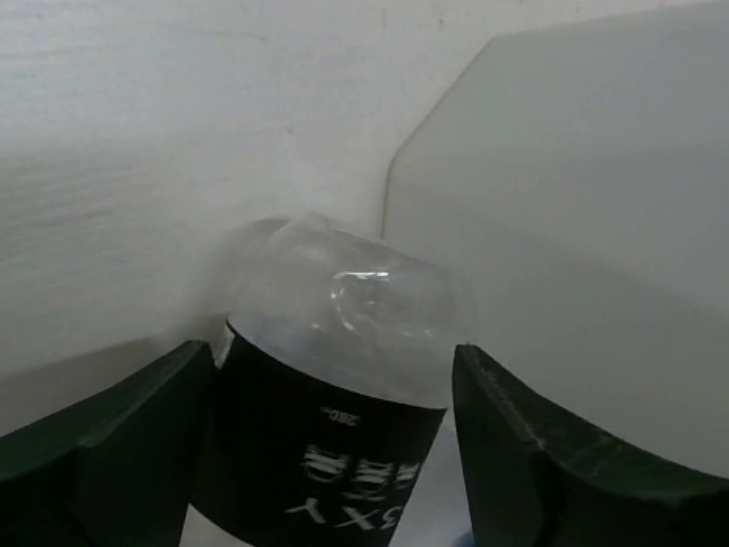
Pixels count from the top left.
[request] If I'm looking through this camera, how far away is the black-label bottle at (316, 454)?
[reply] It's 13.2 centimeters away.
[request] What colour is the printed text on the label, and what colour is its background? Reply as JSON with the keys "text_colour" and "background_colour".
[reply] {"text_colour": "white", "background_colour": "black"}
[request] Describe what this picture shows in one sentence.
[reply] A clear plastic bottle with a black label sits between two dark gripper fingers, on a pale surface beside a plain whitish object.
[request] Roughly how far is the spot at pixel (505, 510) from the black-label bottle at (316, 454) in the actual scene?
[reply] Around 4.8 centimeters, point to point.
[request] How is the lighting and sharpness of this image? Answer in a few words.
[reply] Dim and slightly blurry.
